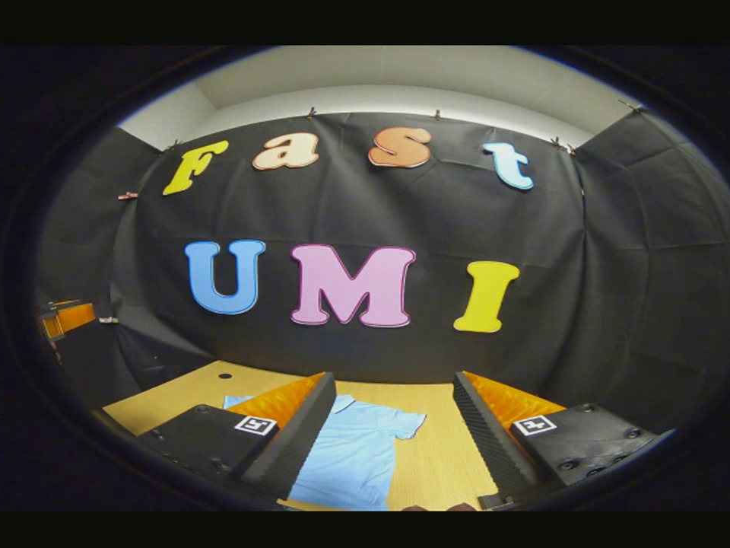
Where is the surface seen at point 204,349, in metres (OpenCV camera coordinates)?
(-0.650, 0.329, 0.776)

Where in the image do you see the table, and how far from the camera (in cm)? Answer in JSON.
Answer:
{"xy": [439, 457], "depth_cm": 39.2}

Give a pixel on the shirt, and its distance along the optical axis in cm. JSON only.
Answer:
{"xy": [355, 449], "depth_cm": 42.5}

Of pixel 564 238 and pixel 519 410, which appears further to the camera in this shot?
pixel 564 238

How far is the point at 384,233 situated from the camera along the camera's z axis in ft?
2.37

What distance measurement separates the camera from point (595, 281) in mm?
578

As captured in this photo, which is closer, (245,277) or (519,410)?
(519,410)

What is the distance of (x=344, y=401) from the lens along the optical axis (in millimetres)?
608

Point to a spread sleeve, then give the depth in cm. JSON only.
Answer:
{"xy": [408, 422], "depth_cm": 52.3}

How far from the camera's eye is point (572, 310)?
0.65 m

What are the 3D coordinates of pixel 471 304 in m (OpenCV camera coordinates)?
(0.336, 0.111, 0.714)

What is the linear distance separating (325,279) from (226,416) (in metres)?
0.68

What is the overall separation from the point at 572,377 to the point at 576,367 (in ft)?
0.16

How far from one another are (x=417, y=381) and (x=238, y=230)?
33.55 inches

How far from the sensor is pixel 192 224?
0.67m

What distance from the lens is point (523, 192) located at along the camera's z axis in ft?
2.16

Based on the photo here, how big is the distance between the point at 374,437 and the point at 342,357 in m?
0.35

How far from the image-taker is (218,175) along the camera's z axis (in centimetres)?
70.0

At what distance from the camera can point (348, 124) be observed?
0.70 m
